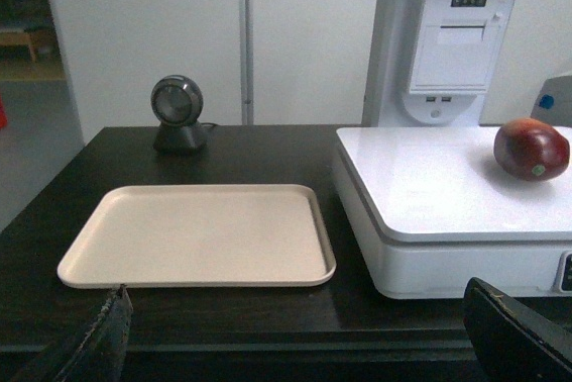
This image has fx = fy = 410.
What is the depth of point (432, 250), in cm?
36.3
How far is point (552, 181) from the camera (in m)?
0.444
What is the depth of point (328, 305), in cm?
40.5
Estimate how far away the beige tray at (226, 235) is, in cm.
49.7
